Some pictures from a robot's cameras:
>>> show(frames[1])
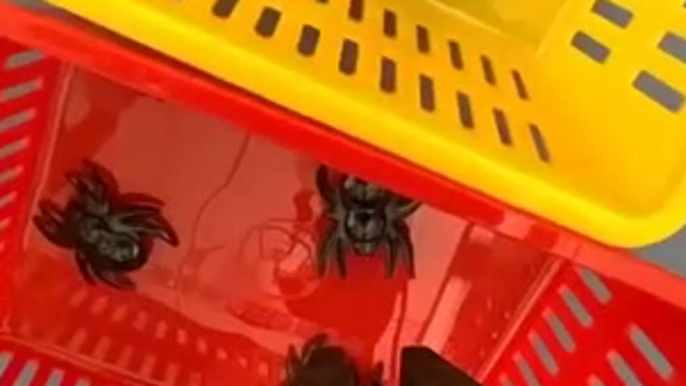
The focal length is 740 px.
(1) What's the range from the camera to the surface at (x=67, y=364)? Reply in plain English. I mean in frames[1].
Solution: Somewhere near 18.8 cm.
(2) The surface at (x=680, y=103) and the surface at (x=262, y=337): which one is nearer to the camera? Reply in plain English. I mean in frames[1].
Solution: It looks like the surface at (x=680, y=103) is nearer.
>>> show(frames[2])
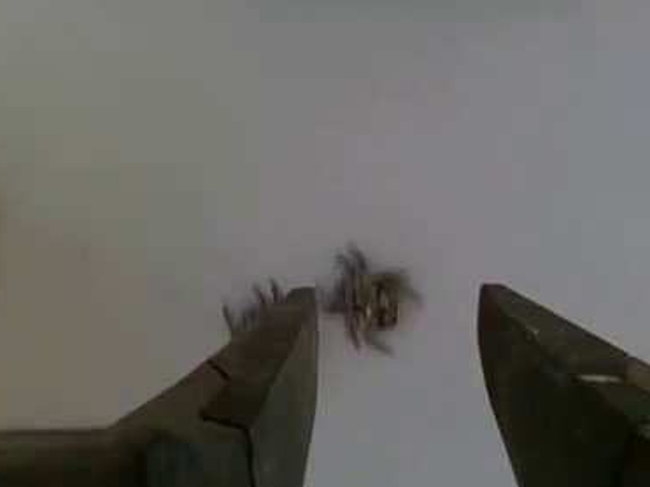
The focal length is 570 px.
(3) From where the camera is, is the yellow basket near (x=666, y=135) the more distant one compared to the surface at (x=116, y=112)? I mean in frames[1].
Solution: No
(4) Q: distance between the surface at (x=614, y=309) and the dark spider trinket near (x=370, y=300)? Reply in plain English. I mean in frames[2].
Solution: My estimate is 8.2 cm.
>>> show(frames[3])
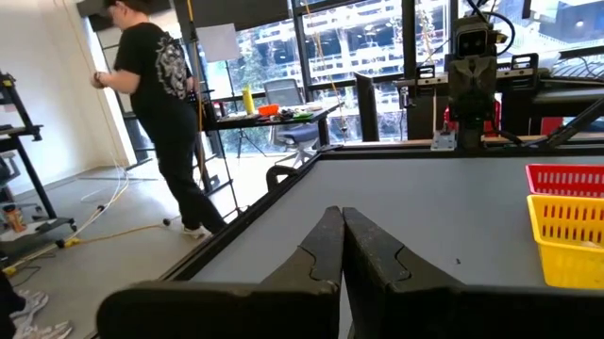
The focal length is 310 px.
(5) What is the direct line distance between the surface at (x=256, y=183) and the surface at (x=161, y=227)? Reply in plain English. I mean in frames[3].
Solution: approx 94.8 cm
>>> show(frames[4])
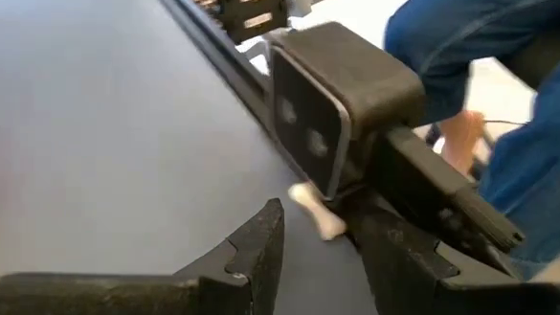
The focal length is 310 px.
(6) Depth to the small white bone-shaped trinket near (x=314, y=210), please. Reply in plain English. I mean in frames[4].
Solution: Roughly 11.6 cm from the viewpoint.
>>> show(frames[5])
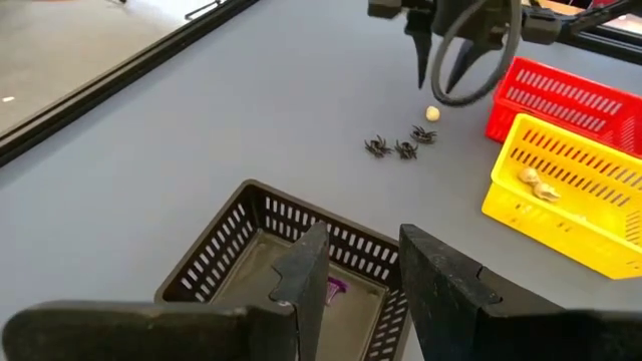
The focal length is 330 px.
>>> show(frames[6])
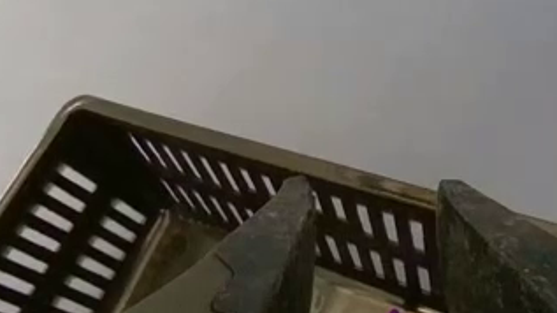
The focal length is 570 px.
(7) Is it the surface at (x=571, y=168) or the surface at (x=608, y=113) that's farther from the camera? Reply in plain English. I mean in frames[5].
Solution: The surface at (x=608, y=113), it's more distant.
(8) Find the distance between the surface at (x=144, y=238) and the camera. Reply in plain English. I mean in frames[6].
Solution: Looks like 20.4 cm.
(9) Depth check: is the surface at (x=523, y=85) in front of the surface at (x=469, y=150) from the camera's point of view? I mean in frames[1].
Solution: No
